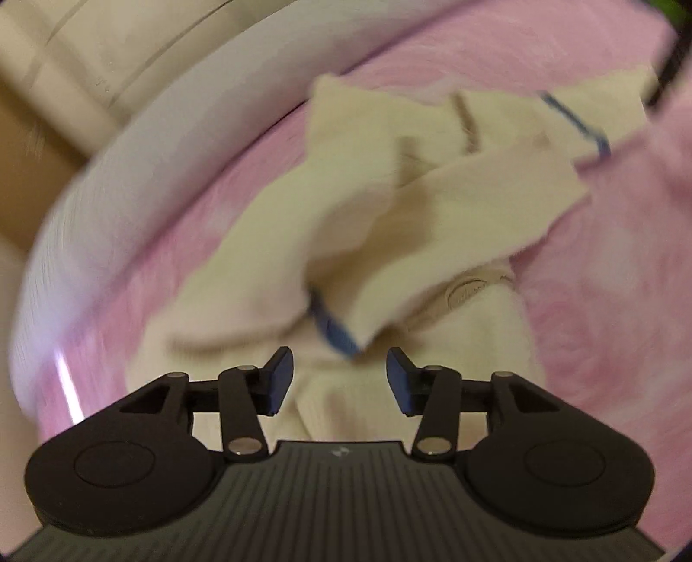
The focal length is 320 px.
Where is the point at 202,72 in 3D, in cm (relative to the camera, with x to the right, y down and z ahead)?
(-27.5, -41.3, 50.1)

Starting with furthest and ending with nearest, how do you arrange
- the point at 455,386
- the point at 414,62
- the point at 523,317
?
the point at 414,62, the point at 523,317, the point at 455,386

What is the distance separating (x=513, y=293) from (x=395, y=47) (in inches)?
18.78

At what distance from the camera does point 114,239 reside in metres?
0.41

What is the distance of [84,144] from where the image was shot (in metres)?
1.16

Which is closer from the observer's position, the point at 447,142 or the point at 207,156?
the point at 447,142

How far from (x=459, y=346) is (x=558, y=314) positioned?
0.236ft

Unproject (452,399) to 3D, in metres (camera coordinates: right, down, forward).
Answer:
(0.031, 0.033, 0.081)

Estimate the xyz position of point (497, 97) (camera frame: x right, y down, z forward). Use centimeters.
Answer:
(17.8, -20.8, 29.4)

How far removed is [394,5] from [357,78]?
171mm

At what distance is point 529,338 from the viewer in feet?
0.59

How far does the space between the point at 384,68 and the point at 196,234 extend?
38.5 centimetres

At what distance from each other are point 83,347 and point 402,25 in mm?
814

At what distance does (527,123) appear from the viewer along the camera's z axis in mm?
262

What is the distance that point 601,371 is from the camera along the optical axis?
0.464ft

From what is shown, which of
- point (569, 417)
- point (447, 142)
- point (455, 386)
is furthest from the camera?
point (447, 142)

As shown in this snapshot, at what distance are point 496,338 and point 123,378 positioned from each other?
450 millimetres

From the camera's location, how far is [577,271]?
0.18 m

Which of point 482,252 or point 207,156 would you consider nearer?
point 482,252

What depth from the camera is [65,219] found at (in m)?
0.47

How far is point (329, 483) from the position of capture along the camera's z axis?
5.2 cm

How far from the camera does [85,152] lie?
3.882ft

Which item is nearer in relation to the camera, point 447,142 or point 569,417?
point 569,417
